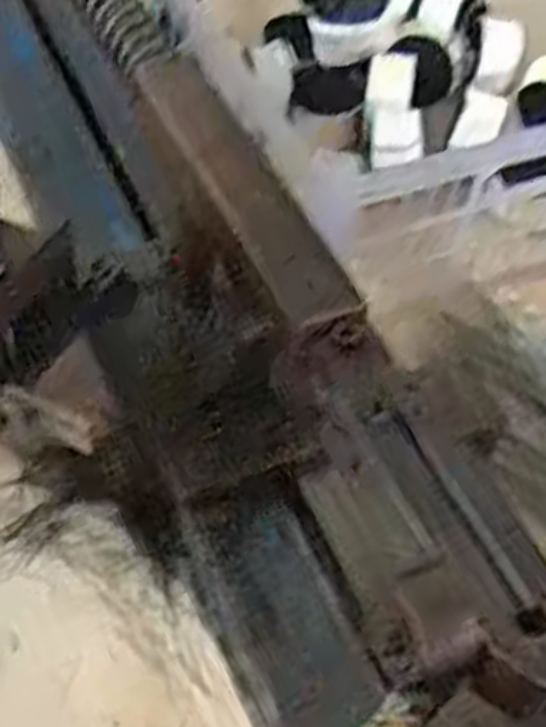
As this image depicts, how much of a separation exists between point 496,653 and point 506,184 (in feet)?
1.015

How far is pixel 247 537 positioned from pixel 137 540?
58mm

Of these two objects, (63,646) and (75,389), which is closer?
(63,646)

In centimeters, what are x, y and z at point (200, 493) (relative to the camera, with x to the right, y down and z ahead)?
(-3.4, 6.0, 47.7)

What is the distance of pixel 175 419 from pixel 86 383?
4.6 centimetres

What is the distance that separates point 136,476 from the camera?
0.493 meters

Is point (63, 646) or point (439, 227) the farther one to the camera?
point (439, 227)

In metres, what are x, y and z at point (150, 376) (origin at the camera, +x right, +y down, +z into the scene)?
(-0.060, 0.007, 0.509)

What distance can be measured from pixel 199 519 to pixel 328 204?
0.160 metres

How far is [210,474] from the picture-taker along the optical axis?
478 millimetres

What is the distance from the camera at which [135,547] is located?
1.584ft

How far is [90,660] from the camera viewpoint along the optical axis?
448mm

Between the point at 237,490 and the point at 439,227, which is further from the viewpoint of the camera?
the point at 439,227

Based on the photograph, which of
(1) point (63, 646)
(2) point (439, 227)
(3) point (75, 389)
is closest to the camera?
(1) point (63, 646)

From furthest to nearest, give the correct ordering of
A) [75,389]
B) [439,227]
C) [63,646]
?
[439,227]
[75,389]
[63,646]

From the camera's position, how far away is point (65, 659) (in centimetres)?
44.7

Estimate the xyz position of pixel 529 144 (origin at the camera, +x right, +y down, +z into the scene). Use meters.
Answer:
(0.123, -0.105, 0.532)

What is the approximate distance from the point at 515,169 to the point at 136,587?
0.280 meters

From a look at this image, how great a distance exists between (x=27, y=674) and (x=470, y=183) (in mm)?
317

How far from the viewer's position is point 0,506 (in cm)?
49.4

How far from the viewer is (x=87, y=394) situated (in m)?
0.497

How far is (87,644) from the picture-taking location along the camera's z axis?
45.3 cm

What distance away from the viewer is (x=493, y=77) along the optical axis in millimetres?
681
